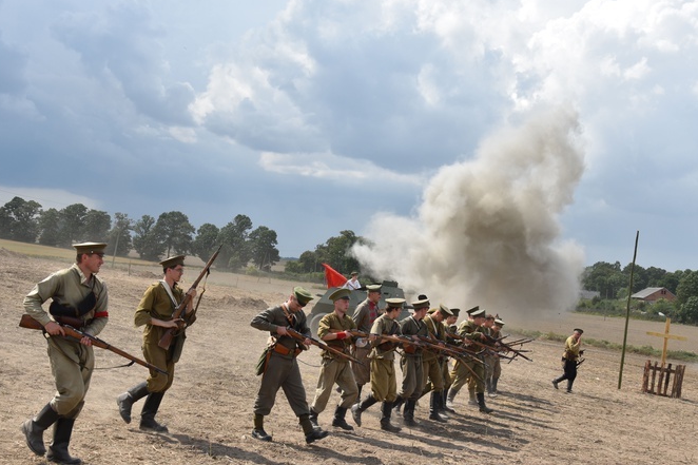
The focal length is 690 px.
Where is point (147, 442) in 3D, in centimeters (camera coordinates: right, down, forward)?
(-217, 226, 746)

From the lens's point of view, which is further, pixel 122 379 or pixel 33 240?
pixel 33 240

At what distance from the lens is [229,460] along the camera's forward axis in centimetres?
721

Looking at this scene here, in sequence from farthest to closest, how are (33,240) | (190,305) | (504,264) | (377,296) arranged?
1. (33,240)
2. (504,264)
3. (377,296)
4. (190,305)

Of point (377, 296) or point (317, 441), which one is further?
point (377, 296)

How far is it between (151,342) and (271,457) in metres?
1.83

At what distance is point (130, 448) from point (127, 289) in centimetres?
2287

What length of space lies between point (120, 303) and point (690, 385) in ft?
65.8

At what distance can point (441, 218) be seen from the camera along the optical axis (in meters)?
38.3

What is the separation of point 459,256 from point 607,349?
9.24 m

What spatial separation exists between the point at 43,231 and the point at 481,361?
221ft

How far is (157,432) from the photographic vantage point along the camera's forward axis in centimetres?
792

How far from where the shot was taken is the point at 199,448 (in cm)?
751

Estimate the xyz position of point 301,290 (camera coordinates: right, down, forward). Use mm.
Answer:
(-579, 702, 8389)

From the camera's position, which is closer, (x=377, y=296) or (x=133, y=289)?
(x=377, y=296)

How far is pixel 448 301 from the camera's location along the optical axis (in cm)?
3724

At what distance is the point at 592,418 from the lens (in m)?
14.2

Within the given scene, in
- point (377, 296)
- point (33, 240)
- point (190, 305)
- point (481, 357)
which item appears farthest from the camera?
point (33, 240)

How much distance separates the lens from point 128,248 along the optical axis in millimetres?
70912

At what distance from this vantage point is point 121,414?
7922 mm

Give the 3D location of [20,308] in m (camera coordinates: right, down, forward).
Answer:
(-7.91, 1.83, 16.76)

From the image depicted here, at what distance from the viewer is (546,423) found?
12.8 metres

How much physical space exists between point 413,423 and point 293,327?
11.3ft
